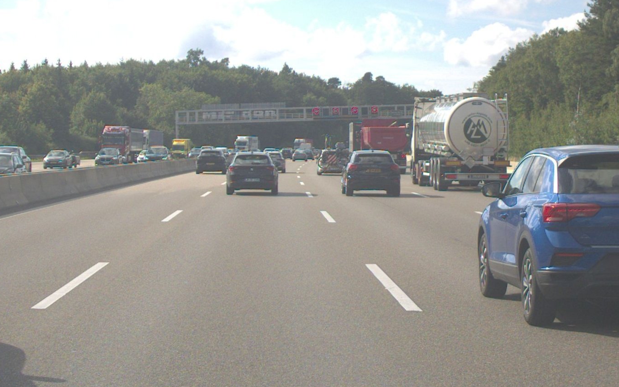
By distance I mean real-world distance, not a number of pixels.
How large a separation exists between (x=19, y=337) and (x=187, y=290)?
425cm

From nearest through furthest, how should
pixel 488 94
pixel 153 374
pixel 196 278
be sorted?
pixel 153 374
pixel 196 278
pixel 488 94

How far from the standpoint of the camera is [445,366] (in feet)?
36.5

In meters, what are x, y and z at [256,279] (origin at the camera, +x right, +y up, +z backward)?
(-0.62, -1.00, -18.24)

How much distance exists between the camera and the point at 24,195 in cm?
3963

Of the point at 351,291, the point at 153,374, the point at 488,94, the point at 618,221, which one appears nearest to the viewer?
the point at 153,374

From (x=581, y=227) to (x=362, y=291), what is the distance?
16.8 feet

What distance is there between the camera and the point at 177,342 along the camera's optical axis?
12325 millimetres

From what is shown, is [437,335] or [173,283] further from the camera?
[173,283]

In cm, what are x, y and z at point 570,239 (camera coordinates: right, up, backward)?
(196, -34, -1183)

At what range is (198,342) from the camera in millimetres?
12230

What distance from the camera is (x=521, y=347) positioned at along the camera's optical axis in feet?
40.0

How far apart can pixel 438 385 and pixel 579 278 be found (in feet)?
6.78

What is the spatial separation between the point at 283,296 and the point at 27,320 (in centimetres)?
329

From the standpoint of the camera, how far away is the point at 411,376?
34.8ft

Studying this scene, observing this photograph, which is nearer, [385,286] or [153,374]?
[153,374]

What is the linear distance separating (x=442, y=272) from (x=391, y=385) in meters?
9.31

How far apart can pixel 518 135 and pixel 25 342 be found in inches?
1779

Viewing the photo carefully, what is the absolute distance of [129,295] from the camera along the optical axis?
1629cm

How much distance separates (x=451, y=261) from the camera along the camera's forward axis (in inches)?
836

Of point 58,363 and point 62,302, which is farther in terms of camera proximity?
point 62,302

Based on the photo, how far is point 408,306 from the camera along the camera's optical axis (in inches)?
603

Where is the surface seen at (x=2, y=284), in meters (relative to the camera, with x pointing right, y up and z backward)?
(-3.42, -1.01, -17.38)
